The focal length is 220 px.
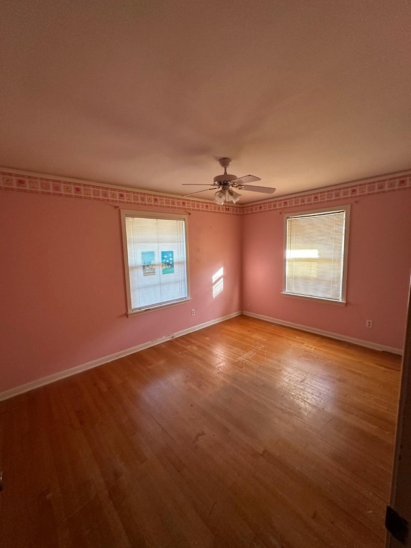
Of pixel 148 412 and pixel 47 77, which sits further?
pixel 148 412

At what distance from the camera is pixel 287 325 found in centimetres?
426

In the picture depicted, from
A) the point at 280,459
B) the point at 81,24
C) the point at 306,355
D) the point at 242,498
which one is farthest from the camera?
the point at 306,355

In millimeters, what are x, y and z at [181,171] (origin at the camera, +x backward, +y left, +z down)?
(-2615, 290, -1238)

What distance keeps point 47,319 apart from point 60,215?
4.17 feet

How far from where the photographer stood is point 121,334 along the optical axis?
128 inches

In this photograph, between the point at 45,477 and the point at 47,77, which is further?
the point at 45,477

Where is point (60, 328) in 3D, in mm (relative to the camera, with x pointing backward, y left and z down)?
(-2725, 1818, 685)

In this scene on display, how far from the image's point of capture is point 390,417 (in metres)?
1.97

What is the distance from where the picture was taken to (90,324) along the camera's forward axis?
2.96 meters

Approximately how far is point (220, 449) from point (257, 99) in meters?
2.52

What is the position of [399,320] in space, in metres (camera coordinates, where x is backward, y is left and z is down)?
(-2.99, -2.67, 0.65)

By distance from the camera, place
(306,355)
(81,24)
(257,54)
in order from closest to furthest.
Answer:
(81,24) → (257,54) → (306,355)

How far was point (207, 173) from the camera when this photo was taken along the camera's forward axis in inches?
108

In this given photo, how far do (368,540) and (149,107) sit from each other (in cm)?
282

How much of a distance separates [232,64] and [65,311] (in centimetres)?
295

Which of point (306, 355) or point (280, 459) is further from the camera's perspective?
point (306, 355)

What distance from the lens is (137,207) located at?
3293 millimetres

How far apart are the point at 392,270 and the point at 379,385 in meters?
1.54

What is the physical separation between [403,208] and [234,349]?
300 cm

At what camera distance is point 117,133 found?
1725mm

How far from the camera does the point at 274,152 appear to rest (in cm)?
213

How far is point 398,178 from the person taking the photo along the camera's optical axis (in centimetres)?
285
